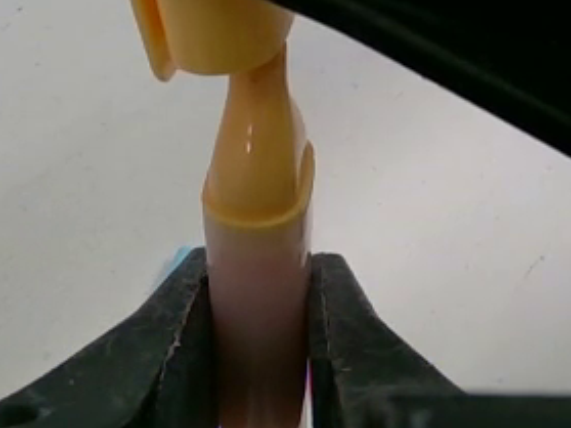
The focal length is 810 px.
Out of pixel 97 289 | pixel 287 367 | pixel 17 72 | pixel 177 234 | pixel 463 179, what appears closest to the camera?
pixel 287 367

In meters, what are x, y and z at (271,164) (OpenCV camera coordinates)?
(-0.002, -0.006, 0.104)

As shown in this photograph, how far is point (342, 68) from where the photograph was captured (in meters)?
0.52

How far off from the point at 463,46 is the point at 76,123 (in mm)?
393

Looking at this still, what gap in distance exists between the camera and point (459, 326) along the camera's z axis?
43.8 centimetres

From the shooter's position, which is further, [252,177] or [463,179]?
[463,179]

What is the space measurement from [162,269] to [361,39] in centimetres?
34.3

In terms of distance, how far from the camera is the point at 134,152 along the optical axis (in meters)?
0.45

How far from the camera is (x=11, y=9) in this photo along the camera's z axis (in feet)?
1.57

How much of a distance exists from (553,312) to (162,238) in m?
0.23

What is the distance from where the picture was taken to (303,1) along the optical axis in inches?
3.07

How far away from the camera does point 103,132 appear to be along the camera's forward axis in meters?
0.45

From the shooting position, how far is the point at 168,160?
0.45 meters

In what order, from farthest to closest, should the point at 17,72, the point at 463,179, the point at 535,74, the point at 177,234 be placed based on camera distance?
the point at 463,179, the point at 17,72, the point at 177,234, the point at 535,74

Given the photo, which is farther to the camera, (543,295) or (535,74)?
(543,295)

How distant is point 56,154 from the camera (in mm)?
431

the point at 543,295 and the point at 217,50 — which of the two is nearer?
the point at 217,50

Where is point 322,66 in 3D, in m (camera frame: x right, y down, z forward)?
(0.024, -0.096, 0.518)

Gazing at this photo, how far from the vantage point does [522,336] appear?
1.457 ft

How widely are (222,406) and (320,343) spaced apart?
4.0 centimetres

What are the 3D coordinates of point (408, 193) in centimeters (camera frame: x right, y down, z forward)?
(7.3, -1.2, 47.9)

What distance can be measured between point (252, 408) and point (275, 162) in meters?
0.05

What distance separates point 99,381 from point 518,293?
40.3 cm
